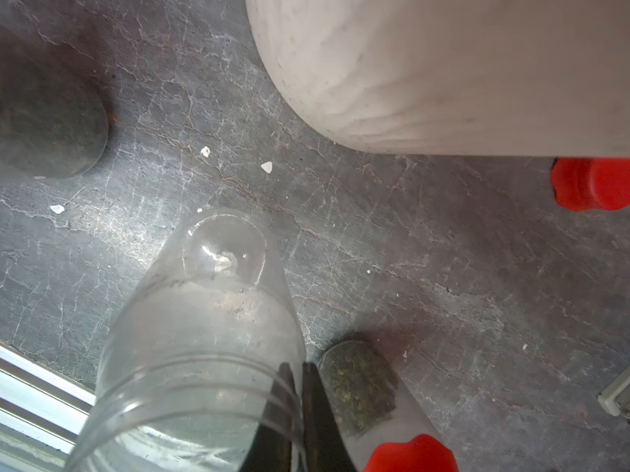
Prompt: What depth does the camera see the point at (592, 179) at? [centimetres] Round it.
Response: 24 centimetres.

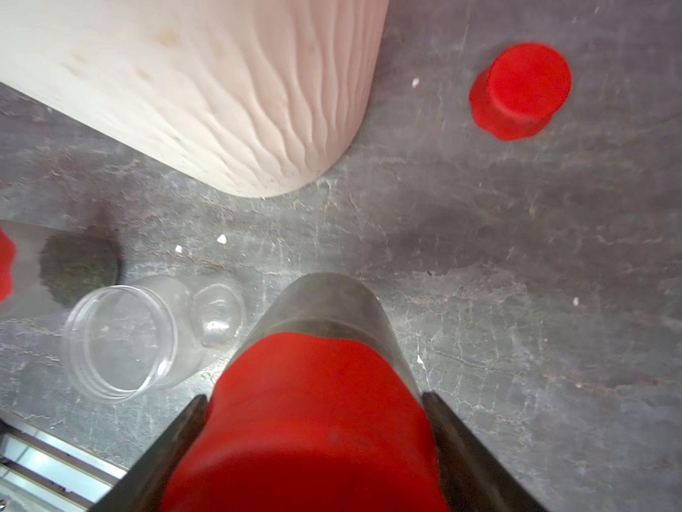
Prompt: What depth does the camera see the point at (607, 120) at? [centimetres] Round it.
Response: 28 centimetres.

